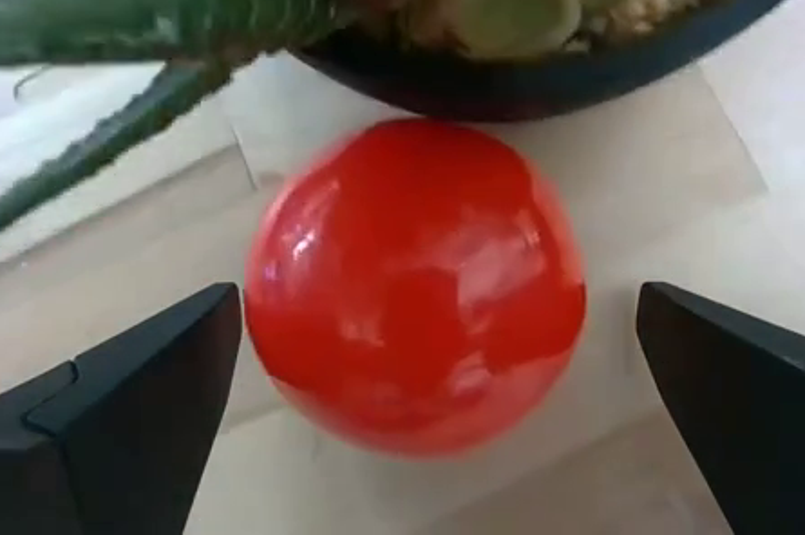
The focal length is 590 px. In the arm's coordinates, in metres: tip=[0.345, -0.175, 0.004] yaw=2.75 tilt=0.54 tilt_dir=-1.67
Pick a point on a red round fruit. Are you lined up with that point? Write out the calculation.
Red round fruit: at (416, 286)
Where the gripper would land: (458, 308)
Error right in the picture: about -0.003 m
Error up in the picture: about 0.003 m
Picture right, in the arm's axes = (cos(yaw), sin(yaw)) = (cos(2.75), sin(2.75)) = (-0.924, 0.382)
Picture up, in the arm's axes = (-sin(yaw), cos(yaw)) = (-0.382, -0.924)
Move = error right * picture right + error up * picture up = -0.003 * (-0.924, 0.382) + 0.003 * (-0.382, -0.924) = (0.002, -0.004) m
Target = tip + move = (0.345, -0.175) + (0.002, -0.004) = (0.347, -0.179) m
Distance to move = sqrt(0.002^2 + (-0.004)^2) = 0.004 m
Lined up (within 0.02 m)? 0.004 < 0.02, so yes
